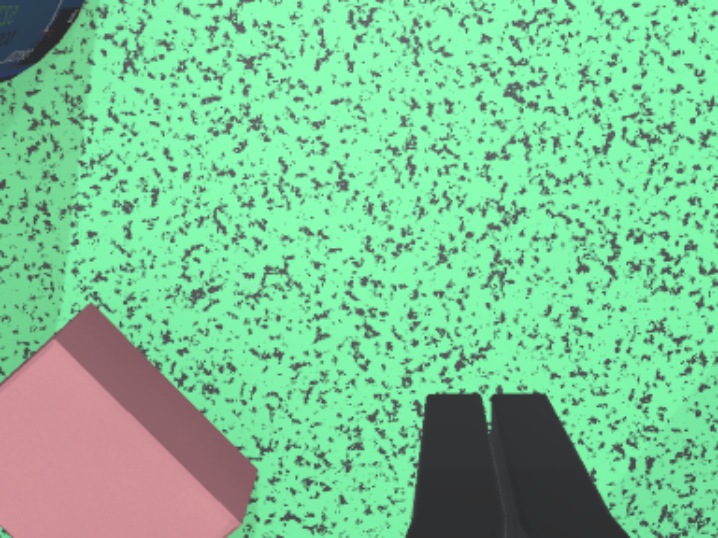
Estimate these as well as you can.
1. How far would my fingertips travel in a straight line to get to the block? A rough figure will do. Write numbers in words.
Ten centimetres
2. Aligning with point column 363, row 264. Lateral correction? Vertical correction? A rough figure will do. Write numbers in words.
Left by two centimetres, up by zero centimetres
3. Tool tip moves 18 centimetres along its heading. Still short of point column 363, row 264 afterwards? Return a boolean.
False
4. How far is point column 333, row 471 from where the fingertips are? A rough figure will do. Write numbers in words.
Ten centimetres
